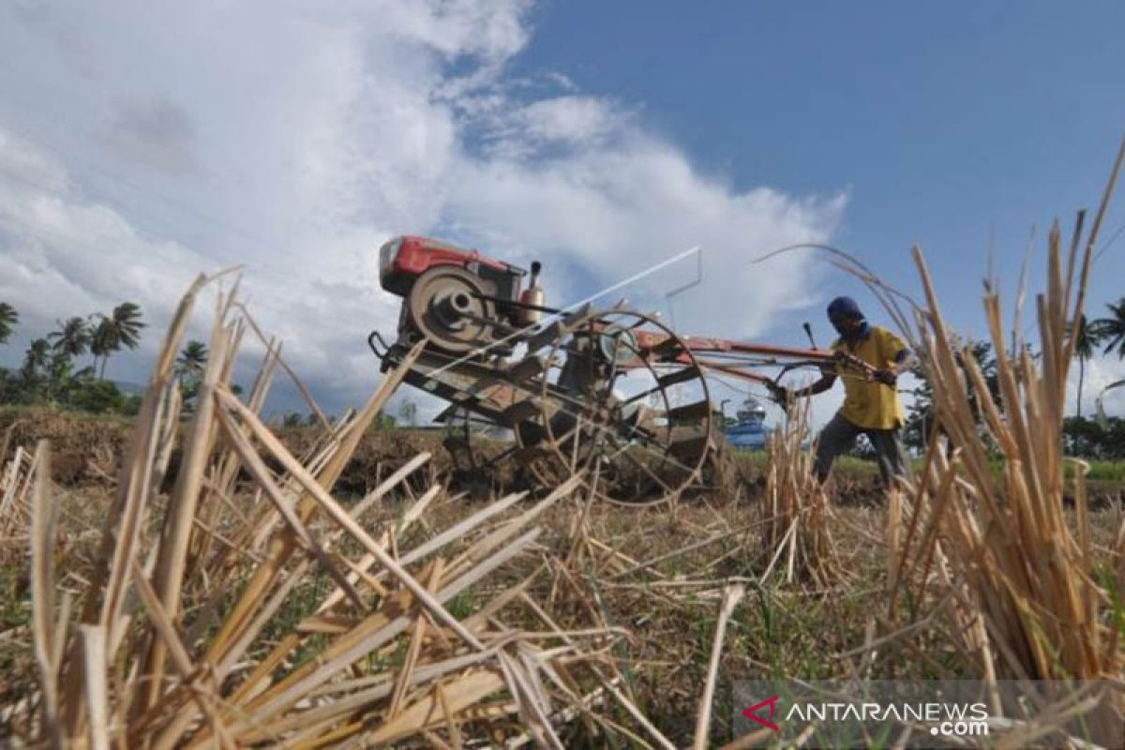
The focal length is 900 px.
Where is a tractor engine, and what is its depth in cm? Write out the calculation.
Location: (457, 294)
Edge pixels: (379, 270), (538, 320)
Apparent size = sqrt((538 - 379)^2 + (320 - 270)^2) = 167 px
True size: about 67.8 cm
Depth = focal length * true size / apparent size = 900 * 67.8 / 167 = 365.4 cm
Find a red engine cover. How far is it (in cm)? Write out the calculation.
Location: (426, 259)
Edge pixels: (379, 263), (519, 269)
Apparent size = sqrt((519 - 379)^2 + (269 - 263)^2) = 140 px
True size: about 59.9 cm
Depth = focal length * true size / apparent size = 900 * 59.9 / 140 = 385.1 cm
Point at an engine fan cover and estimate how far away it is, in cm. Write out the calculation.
Location: (451, 309)
Edge pixels: (417, 277), (487, 344)
Apparent size = sqrt((487 - 417)^2 + (344 - 277)^2) = 97 px
True size: about 38.5 cm
Depth = focal length * true size / apparent size = 900 * 38.5 / 97 = 357.2 cm
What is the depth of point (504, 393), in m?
3.65
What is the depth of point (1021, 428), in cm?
107.4
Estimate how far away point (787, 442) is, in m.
1.66
